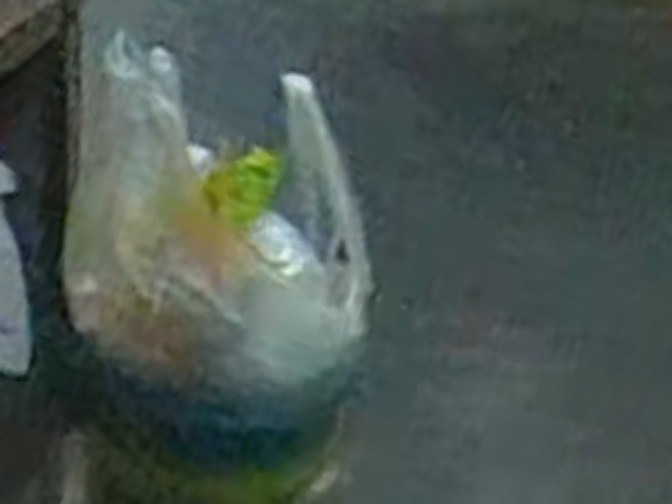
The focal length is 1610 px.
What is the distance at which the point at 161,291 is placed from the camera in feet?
5.140

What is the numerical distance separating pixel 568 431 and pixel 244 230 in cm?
40.9

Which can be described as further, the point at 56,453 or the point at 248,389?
the point at 56,453

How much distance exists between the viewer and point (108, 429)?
6.144ft

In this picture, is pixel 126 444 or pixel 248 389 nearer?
pixel 248 389

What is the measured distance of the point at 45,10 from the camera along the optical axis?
5.229 feet

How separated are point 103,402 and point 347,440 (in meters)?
0.292

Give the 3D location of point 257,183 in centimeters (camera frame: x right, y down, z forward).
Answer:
(-8.0, -7.0, 165.0)

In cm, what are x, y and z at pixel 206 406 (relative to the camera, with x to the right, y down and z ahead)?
(-13.8, 16.5, 171.3)

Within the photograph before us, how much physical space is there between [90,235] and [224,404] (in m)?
0.257

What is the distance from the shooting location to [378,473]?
5.962 ft

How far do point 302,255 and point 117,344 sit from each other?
21.6 centimetres

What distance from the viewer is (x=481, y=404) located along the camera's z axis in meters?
1.823

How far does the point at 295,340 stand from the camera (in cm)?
156.9

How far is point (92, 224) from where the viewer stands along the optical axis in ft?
5.100

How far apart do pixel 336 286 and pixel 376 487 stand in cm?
26.2

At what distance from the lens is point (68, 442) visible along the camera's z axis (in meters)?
1.861

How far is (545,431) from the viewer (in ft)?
5.743

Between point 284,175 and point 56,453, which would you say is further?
point 56,453

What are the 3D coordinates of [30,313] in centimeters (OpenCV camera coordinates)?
(-34.6, 7.0, 180.7)

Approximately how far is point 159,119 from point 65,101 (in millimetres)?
224
